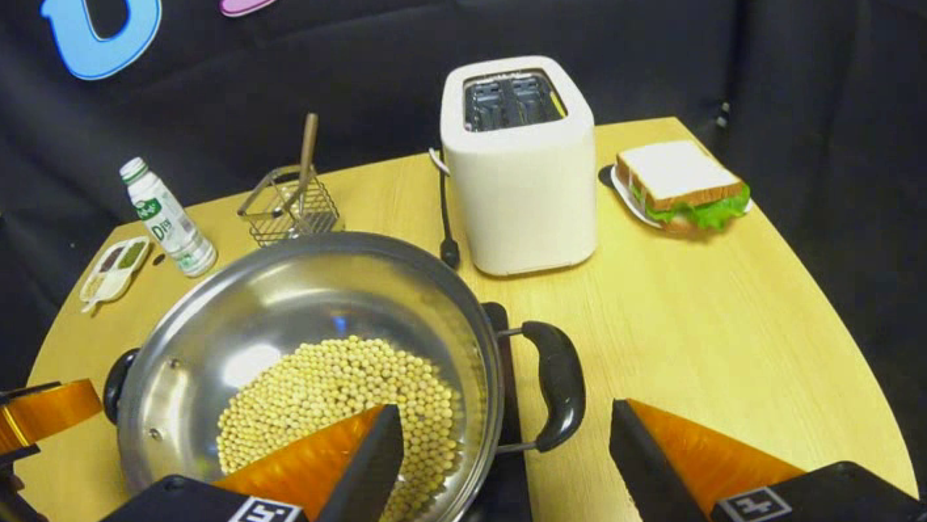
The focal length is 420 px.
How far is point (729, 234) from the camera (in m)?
0.386
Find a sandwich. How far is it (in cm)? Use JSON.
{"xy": [687, 190], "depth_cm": 37.5}
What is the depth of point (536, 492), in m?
0.232
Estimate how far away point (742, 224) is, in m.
0.388
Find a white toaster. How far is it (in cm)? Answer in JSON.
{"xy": [518, 144], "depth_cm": 30.1}
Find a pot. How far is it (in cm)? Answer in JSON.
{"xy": [344, 282], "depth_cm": 29.4}
